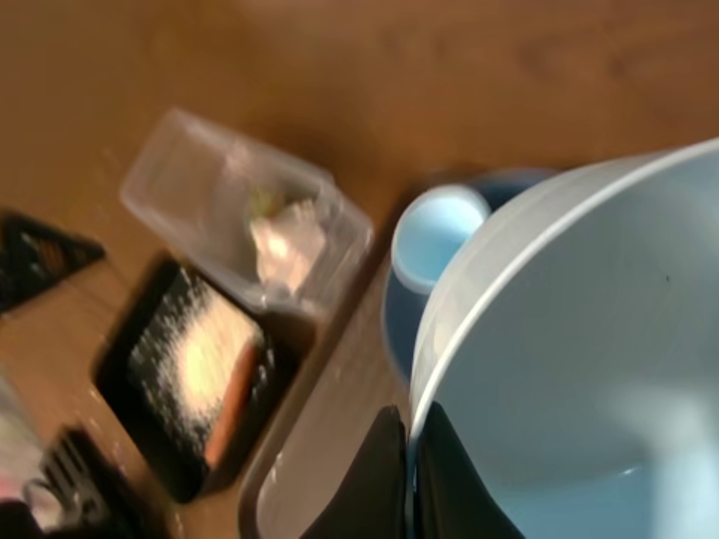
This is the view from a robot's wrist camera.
Which is further off, the spot at pixel column 83, row 425 or the spot at pixel column 644, row 285? Reply in plain English. -> The spot at pixel column 83, row 425 is farther.
Distance of the spot at pixel column 45, row 104 from the lens? (Unit: cm) Reply in plain English. -> The camera is 84.1 cm from the spot at pixel column 45, row 104.
The spot at pixel column 135, row 225 — depth? (Unit: cm) Reply in plain English. -> I'd say 76.5 cm.
Looking at this photo, would you say the spot at pixel column 273, row 199 is nearer to the camera than the spot at pixel column 551, row 29? -> no
Tell me how far it is between the spot at pixel column 551, row 29 and the spot at pixel column 273, row 199. (Unit: cm) Reply in plain English. -> Estimated: 34.2 cm.
